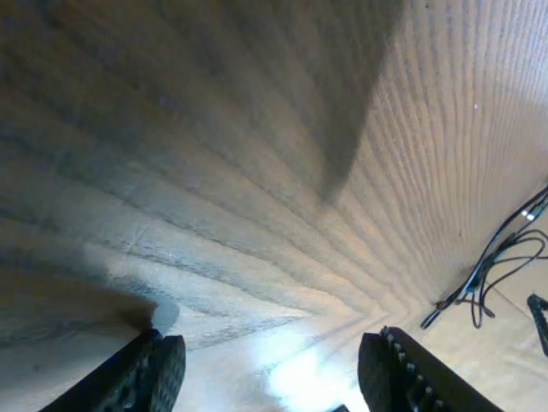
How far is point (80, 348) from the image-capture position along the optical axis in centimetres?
7.8

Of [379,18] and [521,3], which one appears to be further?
[521,3]

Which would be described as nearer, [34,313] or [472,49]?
[34,313]

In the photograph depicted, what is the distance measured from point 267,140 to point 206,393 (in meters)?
0.112

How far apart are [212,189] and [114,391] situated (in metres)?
0.037

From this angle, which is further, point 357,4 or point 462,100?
point 462,100

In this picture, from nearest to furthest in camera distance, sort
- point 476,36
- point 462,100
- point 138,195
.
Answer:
point 138,195, point 476,36, point 462,100

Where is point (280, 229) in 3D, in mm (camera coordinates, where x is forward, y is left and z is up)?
(101, -1, -6)

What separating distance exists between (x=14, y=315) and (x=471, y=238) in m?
0.365

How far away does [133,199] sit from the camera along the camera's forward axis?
6.2 centimetres

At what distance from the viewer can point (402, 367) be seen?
78 mm

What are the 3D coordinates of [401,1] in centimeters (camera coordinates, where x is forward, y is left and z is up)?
(7.4, -2.3, 3.6)

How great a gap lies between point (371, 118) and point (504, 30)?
53 mm

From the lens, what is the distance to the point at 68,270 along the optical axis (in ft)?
0.205

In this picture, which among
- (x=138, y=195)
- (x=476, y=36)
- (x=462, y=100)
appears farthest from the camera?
(x=462, y=100)

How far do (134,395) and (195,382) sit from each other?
59 millimetres

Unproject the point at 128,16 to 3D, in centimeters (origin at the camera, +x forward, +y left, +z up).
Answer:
(4.4, 1.5, 2.0)

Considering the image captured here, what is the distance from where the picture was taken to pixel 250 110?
66 mm

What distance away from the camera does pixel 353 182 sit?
11.3 cm

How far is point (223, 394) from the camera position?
16.5 centimetres

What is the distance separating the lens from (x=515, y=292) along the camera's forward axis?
894mm

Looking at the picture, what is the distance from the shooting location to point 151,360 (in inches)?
3.43

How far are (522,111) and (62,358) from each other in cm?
20.4
